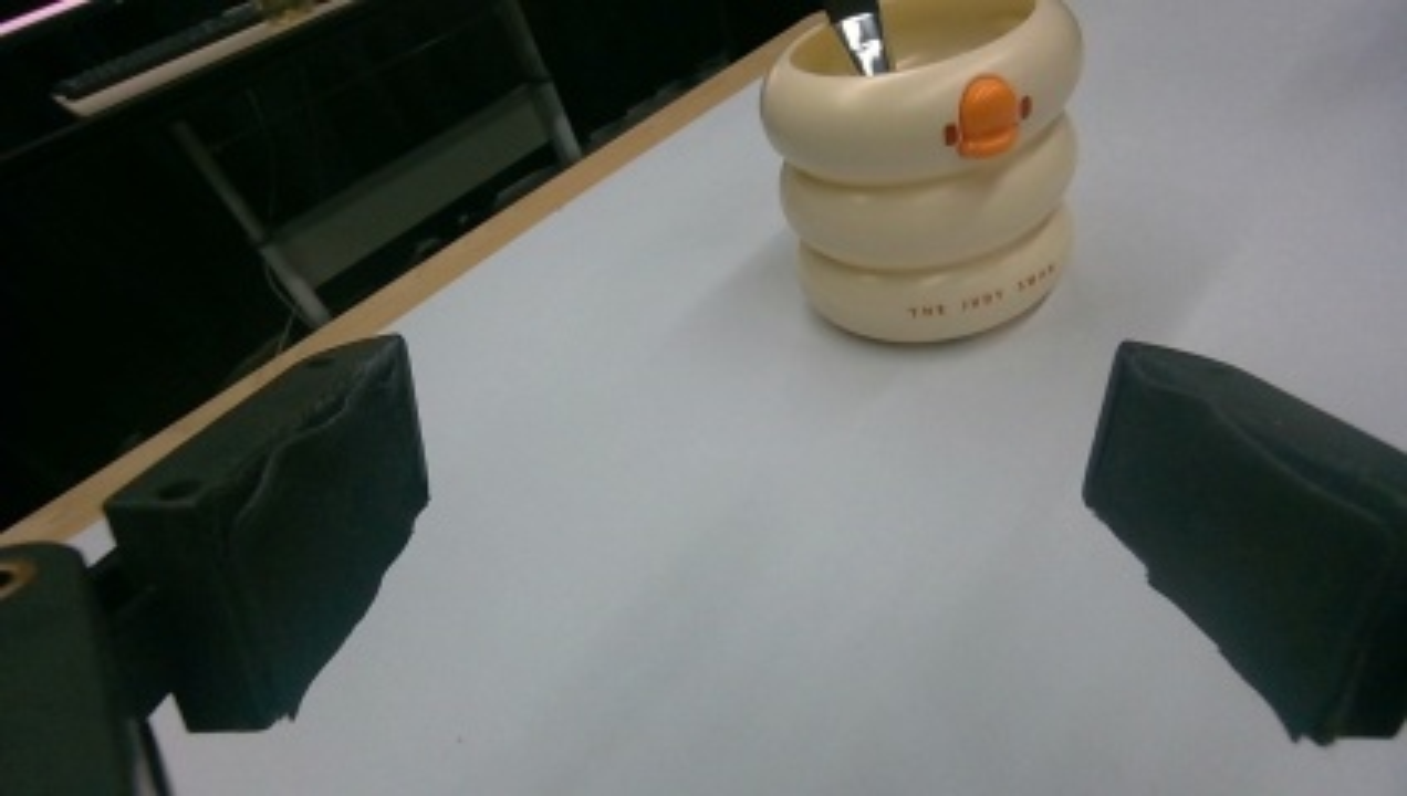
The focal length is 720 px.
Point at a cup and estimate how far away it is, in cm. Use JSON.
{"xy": [924, 150], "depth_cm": 21.2}
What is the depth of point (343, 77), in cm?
160.7
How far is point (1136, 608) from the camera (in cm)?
17.6
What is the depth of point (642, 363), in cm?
31.1
